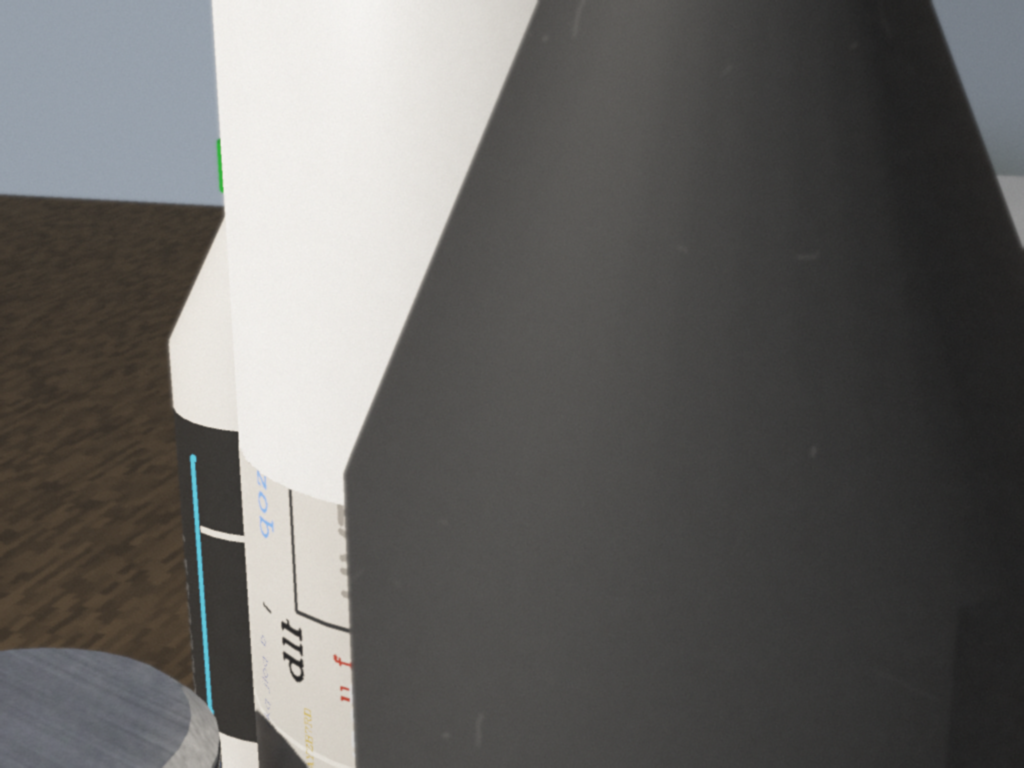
What depth would a depth sensor at the camera report for the spot at pixel <98, 766>? Tell me briefly.
Answer:
The depth of the spot at pixel <98, 766> is 235 mm.
How far would I have to move to get from the spot at pixel <39, 527> to the spot at pixel <265, 240> in a straight line? Answer in a sentence.
Answer:
The spot at pixel <39, 527> and the spot at pixel <265, 240> sit about 2615 mm from each other.
What's the depth of the spot at pixel <265, 240> in this frame? Answer in a sentence.
Answer:
From the lens, the spot at pixel <265, 240> is about 241 mm away.
